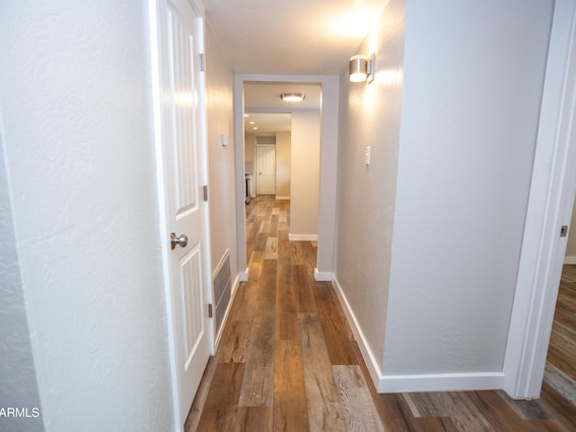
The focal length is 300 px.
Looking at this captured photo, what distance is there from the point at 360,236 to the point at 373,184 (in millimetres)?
482

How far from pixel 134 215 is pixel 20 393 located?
52cm

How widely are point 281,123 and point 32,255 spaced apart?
796cm

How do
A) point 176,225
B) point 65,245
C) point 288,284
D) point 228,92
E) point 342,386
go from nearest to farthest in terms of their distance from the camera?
point 65,245
point 176,225
point 342,386
point 228,92
point 288,284

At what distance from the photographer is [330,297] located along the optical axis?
2951mm

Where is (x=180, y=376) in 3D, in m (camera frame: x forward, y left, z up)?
(1.35, 0.49, -0.73)

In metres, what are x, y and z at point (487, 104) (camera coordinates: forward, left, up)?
(1.43, -0.97, 0.54)

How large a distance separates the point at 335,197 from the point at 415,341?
1885 mm

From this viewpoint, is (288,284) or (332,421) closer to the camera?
(332,421)

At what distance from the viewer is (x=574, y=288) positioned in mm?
3059

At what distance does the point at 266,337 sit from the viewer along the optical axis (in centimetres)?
222

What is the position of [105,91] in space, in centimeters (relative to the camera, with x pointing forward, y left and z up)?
(80, 49, 33)

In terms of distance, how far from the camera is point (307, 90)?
159 inches

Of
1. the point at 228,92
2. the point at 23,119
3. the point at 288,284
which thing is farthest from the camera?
the point at 288,284

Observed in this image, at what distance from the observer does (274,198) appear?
11.3 metres

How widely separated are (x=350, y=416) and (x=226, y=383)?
28.2 inches

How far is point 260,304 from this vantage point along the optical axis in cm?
275

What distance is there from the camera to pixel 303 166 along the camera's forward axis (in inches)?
202

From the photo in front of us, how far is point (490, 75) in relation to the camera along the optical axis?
1411 mm

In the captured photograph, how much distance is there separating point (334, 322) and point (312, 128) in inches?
143

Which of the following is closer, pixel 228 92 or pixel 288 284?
pixel 228 92

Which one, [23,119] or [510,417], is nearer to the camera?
[23,119]

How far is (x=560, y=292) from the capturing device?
2.96 meters
